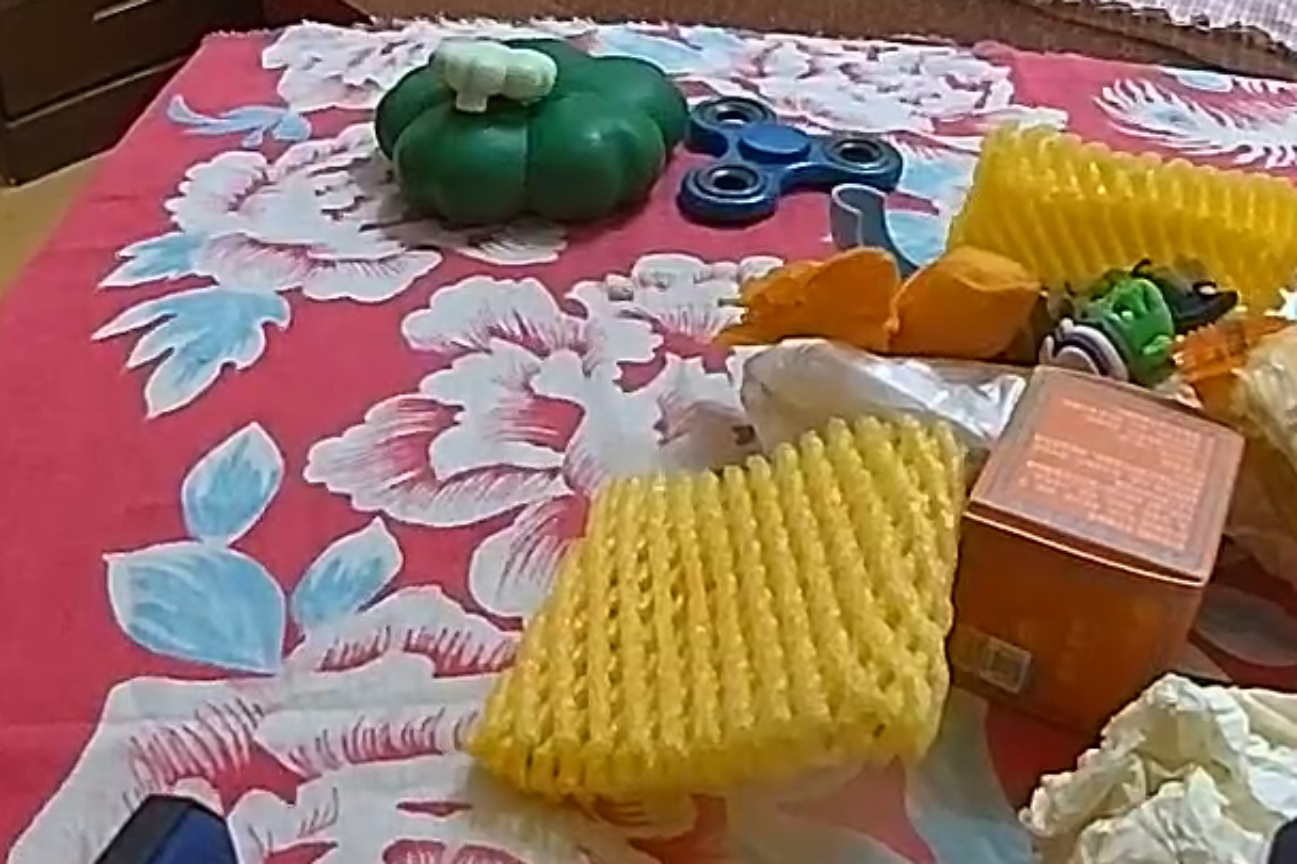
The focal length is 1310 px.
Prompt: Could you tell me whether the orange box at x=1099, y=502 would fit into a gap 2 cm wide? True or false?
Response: false

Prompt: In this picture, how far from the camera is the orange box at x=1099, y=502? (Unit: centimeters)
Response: 22.1

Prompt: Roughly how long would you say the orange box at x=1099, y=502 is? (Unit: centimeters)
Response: 6.4

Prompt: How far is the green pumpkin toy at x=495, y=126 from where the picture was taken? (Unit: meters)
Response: 0.362

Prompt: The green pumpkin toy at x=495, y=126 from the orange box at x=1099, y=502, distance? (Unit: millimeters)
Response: 219

